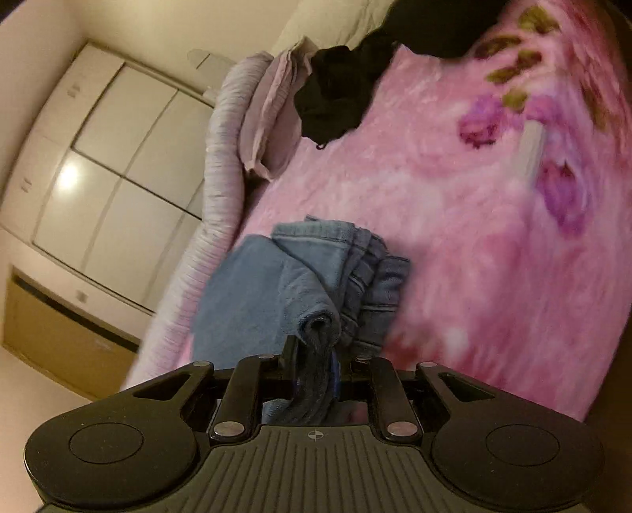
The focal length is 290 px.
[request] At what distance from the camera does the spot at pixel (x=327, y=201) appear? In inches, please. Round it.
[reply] About 15 in.
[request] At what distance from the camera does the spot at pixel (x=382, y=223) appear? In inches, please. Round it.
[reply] About 9 in.
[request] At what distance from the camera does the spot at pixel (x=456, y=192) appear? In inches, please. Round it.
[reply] About 7 in.
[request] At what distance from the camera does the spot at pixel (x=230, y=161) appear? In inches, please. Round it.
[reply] About 32 in.
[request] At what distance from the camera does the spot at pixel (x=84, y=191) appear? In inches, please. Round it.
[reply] About 71 in.
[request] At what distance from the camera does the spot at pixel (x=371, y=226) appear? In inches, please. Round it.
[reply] About 10 in.
